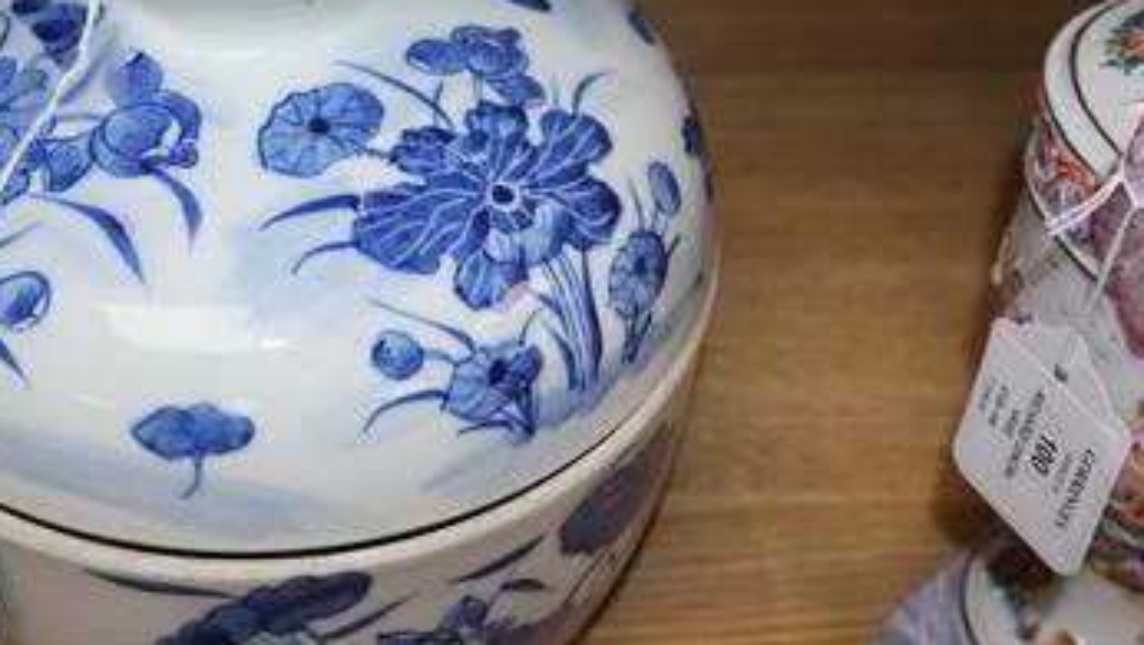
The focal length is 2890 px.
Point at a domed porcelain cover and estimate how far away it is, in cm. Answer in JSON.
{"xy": [266, 196], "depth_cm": 63.5}
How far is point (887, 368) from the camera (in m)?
0.812
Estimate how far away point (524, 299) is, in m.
0.633
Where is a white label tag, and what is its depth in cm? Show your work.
Location: (1043, 441)
Edge pixels: (1020, 325), (1066, 573)
Span in the image = sqrt((1066 - 1020)^2 + (573 - 325)^2) = 252 px
Real span ≈ 5.7 cm
Distance from the camera = focal length * real span / span in the image = 2890 * 5.7 / 252 = 65.4 cm
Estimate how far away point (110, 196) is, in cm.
63.7
